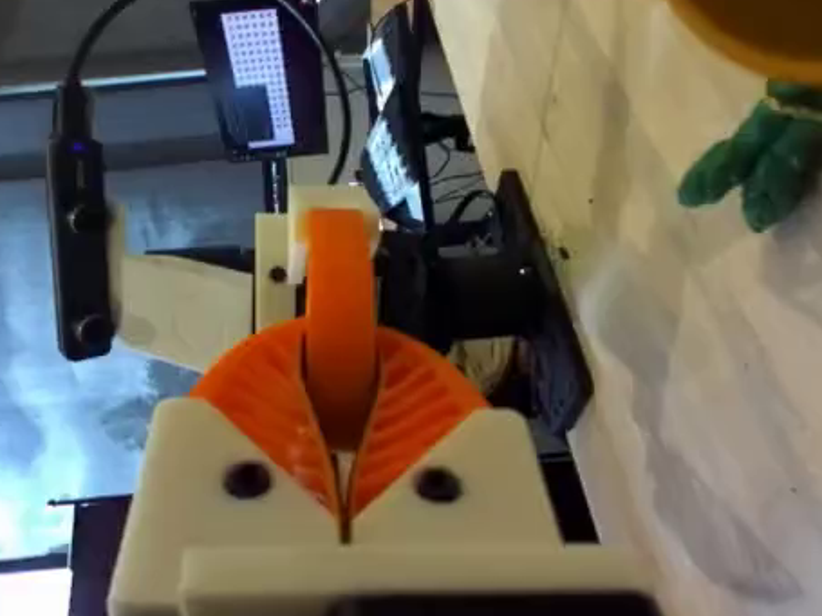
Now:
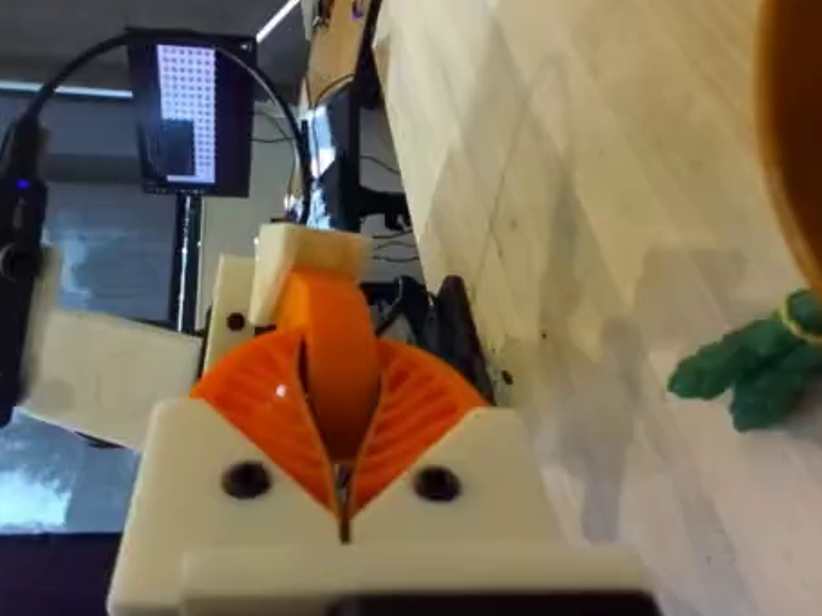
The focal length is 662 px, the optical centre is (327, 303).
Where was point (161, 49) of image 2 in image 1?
[225, 18]
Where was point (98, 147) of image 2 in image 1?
[184, 127]
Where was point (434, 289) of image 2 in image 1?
[493, 188]
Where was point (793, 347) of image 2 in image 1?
[783, 128]
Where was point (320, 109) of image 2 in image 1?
[377, 42]
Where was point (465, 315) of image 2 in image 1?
[522, 204]
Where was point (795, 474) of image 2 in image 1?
[810, 260]
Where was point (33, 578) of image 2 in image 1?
hidden
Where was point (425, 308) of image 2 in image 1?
[486, 210]
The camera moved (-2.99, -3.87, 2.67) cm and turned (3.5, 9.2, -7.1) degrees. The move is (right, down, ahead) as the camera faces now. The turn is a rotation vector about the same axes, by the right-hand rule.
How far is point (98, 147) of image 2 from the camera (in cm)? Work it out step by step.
Match in image 1: (184, 127)
Lens distortion: small
Without the rotation = (184, 127) rotated by (-3.5, -9.2, 7.1) degrees = (93, 139)
Shift in y = 139 − 147 = -8 px, too small to triangulate
Depth ≈ 284.4 cm
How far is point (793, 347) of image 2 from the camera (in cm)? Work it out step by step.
Match in image 1: (783, 128)
Lens distortion: small
Without the rotation = (783, 128) rotated by (-3.5, -9.2, 7.1) degrees = (650, 230)
Shift in x = 650 − 793 = -143 px
Pixels from centre = 650 − 327 = 323 px
Depth = (focal length × move right − pixels from centre × move ahead) ÷ shift = (662 × (-2.99) − 323 × 2.67) ÷ (-143) = (-1979.38 − 862.41) ÷ (-143) = -2841.79 ÷ (-143) = 19.9 cm
